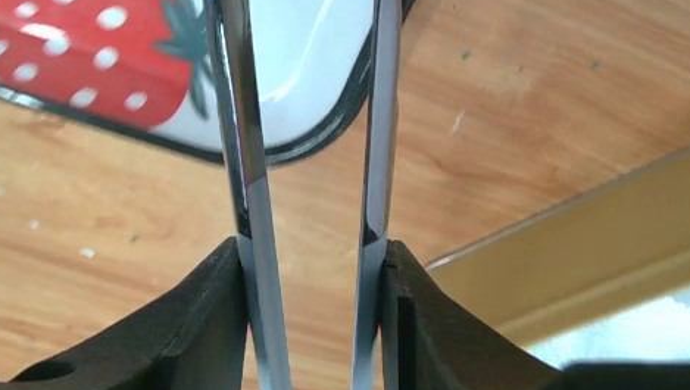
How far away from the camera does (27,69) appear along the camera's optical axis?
21.2cm

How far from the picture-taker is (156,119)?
0.733 ft

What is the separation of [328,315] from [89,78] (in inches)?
6.46

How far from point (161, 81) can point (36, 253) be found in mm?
125

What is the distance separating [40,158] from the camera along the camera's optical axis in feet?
0.833

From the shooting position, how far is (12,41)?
210 mm

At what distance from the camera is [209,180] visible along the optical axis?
0.260 m

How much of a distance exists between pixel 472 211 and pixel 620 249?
0.060 m

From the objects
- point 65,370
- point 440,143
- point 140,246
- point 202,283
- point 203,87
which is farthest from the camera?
point 140,246

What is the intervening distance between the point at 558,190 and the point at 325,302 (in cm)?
12.2

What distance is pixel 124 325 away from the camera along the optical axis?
9.2 centimetres

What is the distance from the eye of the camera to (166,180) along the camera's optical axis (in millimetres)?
261

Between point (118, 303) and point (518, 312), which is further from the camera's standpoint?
point (118, 303)

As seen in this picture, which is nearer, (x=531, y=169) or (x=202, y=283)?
(x=202, y=283)

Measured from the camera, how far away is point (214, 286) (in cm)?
11.1

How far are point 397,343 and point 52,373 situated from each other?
56mm

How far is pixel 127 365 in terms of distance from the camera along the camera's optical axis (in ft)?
0.248

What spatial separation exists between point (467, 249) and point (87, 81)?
17.0 centimetres

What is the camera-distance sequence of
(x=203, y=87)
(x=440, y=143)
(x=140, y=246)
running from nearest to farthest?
(x=203, y=87)
(x=440, y=143)
(x=140, y=246)

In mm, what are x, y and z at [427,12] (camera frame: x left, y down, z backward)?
(-27, -61, -208)

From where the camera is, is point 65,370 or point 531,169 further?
point 531,169

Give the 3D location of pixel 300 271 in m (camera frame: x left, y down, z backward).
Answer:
(0.021, 0.035, -0.297)

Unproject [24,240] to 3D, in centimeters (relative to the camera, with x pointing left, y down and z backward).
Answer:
(14.5, 2.0, -28.6)
